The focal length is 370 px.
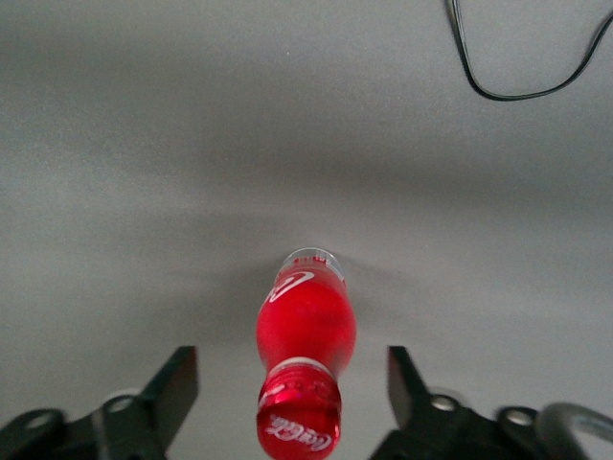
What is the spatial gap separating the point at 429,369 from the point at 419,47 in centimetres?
25.6

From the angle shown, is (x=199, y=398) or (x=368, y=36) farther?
(x=199, y=398)

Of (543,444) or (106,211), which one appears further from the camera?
(106,211)

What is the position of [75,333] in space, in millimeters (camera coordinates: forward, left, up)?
(306, 197, -87)

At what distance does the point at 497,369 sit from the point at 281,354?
24.2 centimetres

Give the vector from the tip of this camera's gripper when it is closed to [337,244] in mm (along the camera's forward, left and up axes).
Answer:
(139, -31, 42)

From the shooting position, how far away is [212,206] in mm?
291

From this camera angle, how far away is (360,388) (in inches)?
12.15

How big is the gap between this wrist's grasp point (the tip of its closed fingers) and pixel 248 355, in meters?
0.17

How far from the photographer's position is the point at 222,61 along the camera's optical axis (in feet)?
0.91

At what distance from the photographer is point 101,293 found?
30.1 cm

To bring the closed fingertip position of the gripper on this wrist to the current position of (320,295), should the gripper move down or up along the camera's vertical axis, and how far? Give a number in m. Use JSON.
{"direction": "up", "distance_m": 0.023}

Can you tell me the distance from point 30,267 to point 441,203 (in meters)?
0.34

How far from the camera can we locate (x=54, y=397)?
31.3 cm

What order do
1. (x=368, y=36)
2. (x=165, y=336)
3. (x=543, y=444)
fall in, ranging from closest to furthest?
(x=543, y=444) < (x=368, y=36) < (x=165, y=336)

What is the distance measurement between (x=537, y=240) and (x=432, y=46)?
0.565 ft

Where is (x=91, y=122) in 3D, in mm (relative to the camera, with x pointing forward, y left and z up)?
(284, 171, 84)

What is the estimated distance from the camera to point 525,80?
0.910 ft

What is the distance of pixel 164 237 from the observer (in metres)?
0.29

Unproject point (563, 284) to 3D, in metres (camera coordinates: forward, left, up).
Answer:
(0.296, -0.205, -0.044)

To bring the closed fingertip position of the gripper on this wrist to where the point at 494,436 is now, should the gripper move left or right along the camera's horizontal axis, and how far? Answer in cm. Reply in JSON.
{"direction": "right", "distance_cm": 5.6}

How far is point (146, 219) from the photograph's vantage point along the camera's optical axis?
11.55 inches

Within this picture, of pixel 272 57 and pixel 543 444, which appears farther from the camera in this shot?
pixel 272 57

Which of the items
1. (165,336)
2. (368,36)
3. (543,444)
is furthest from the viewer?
(165,336)

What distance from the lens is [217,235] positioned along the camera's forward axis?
294 mm

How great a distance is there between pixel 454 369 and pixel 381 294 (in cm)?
9.0

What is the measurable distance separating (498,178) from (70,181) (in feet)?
1.11
